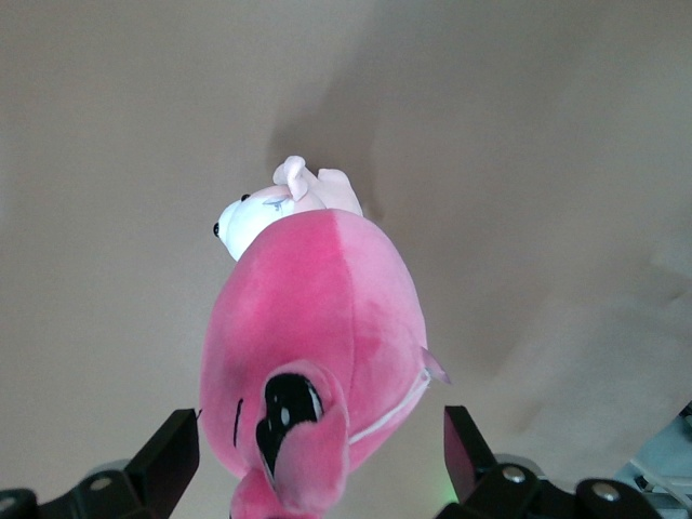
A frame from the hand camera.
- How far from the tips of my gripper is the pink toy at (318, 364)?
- 3.7 cm
